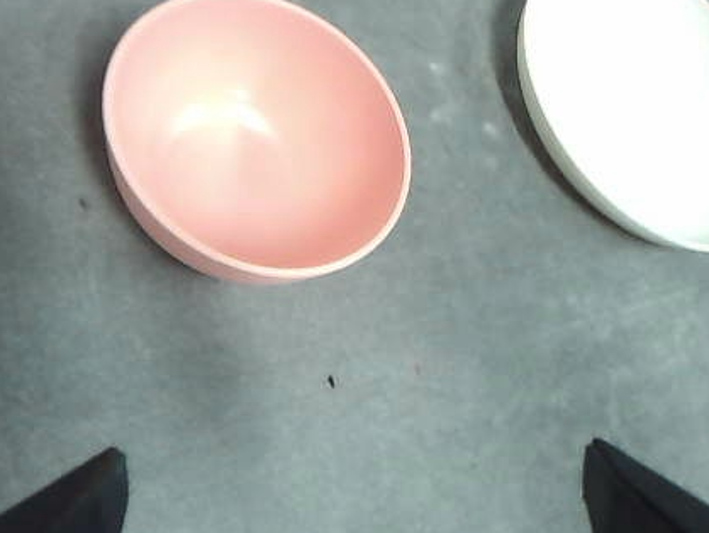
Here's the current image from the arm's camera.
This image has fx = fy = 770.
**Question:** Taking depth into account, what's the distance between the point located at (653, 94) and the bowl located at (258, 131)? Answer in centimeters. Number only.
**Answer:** 28.1

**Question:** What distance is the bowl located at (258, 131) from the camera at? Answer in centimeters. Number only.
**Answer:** 34.7

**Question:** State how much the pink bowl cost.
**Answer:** Can't tell from the photo

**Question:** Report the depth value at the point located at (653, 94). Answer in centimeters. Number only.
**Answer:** 49.5

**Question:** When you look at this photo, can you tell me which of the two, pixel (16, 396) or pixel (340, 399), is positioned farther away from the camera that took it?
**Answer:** pixel (340, 399)

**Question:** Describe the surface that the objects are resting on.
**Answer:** They are on a flat grey surface with some faint marks.

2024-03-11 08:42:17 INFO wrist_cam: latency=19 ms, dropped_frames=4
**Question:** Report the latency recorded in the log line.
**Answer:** The recorded latency is 19 ms.

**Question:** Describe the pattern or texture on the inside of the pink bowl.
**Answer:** Plain and smooth, no pattern

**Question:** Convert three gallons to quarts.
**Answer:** Three gallons is 12 quarts.

